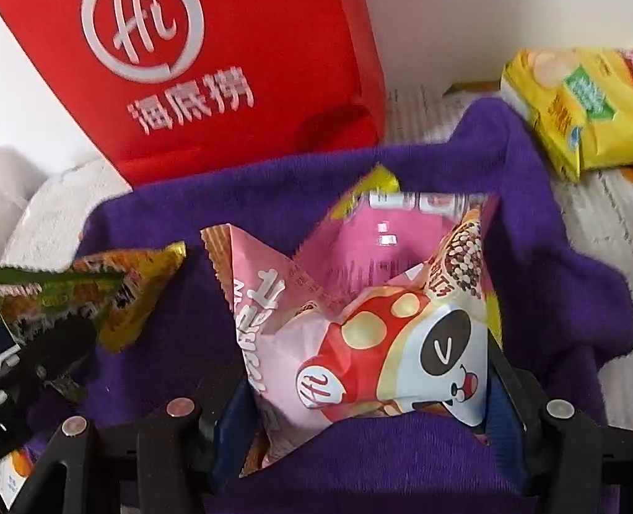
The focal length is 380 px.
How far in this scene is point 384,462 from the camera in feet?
0.512

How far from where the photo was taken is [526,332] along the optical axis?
155 mm

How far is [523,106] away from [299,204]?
17.1 centimetres

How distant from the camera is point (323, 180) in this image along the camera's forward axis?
0.233 metres

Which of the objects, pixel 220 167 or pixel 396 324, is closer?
pixel 396 324

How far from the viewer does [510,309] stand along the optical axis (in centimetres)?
16.8

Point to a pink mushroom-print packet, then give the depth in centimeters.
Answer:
[376, 316], 8.2 centimeters

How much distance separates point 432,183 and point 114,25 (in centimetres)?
21.6

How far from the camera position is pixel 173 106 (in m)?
0.223

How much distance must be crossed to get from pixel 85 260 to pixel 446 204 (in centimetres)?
20.6

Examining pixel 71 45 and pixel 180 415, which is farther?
pixel 71 45

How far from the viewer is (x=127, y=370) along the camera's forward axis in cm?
22.8

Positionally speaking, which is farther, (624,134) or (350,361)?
(624,134)

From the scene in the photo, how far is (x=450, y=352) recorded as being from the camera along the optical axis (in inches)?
3.03

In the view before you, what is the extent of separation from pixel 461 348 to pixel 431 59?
0.295 m

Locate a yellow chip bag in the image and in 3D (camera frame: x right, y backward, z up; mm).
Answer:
[599, 106], at (171, -172, 92)

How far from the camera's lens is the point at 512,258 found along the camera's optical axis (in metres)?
0.173

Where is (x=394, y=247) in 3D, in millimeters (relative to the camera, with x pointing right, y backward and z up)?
(33, -159, 4)

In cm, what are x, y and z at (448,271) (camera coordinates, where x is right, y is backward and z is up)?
(3.0, -8.5, -0.4)
